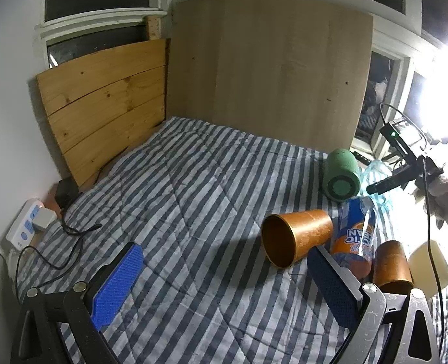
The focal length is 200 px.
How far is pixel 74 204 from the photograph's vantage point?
0.319 m

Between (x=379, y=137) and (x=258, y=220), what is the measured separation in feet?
1.599

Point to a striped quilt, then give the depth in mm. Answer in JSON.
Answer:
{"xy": [192, 198], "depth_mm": 343}

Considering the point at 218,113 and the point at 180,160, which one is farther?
the point at 218,113

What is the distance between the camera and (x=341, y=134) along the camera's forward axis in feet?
1.380

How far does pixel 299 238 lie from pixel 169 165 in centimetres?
30.3

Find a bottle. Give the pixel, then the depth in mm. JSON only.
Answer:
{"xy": [356, 234], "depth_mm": 219}

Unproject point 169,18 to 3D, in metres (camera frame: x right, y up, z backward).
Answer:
(-0.173, 0.523, -0.459)

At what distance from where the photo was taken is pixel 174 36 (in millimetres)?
485

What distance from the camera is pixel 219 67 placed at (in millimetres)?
481

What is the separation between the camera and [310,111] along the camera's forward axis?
434 millimetres

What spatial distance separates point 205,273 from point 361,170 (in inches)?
17.02

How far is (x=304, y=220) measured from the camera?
23.4cm

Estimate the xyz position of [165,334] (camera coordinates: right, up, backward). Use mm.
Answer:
(-69, -179, -177)

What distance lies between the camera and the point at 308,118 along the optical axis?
1.455ft

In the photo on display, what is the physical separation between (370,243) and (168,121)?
0.572 m

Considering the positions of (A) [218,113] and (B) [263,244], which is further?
(A) [218,113]

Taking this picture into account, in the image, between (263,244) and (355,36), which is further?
(355,36)

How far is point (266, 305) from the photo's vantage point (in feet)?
0.688
